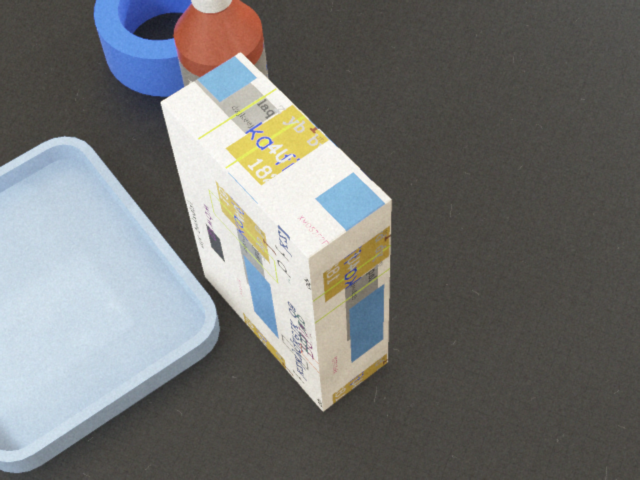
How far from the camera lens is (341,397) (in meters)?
0.813

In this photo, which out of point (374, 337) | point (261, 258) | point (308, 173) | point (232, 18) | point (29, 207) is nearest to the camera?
point (308, 173)

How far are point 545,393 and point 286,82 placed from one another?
347mm

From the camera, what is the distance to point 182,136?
0.694 meters

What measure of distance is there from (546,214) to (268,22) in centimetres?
30.5

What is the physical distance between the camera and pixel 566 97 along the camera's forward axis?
94.8 centimetres

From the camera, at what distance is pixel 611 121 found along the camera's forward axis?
933 mm

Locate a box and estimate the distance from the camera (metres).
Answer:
(285, 227), 0.637 metres

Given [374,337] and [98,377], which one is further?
[98,377]

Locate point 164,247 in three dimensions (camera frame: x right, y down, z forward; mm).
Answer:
(-118, 6, 861)

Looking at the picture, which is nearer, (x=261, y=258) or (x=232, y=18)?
(x=261, y=258)

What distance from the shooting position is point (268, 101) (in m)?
0.685

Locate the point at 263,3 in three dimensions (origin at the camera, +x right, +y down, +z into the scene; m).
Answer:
(-0.051, -0.212, 1.018)

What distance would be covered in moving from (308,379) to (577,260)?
233 mm

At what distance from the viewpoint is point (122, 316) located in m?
0.852

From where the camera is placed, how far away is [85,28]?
1.010 meters

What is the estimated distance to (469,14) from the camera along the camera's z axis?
3.283 ft

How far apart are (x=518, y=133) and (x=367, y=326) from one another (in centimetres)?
26.4
